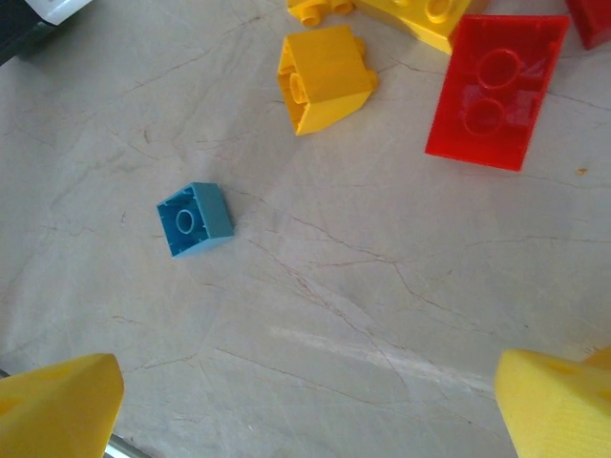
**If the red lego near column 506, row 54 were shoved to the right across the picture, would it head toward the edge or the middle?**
the edge

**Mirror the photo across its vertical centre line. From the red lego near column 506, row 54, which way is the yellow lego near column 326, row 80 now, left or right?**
right

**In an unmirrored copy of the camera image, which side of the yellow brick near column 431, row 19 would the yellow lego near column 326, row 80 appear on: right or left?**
left

